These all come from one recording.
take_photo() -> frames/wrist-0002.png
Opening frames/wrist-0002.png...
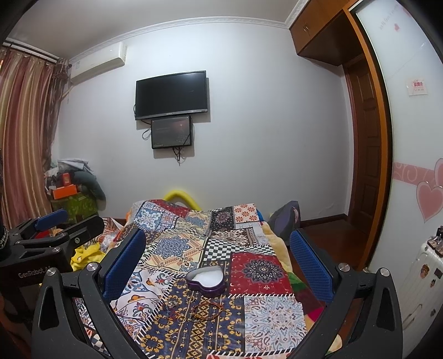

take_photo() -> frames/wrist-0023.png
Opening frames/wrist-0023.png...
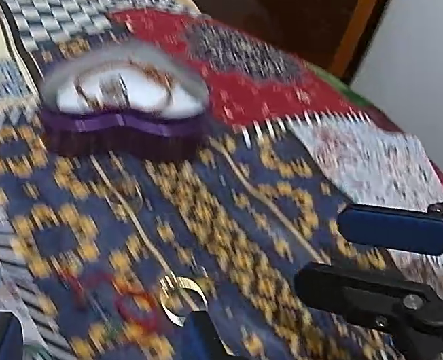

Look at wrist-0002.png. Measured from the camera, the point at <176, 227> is 0.80 meters away.
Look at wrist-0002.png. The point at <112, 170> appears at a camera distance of 1.64 meters.
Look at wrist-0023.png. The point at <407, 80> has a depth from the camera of 1.14 meters.
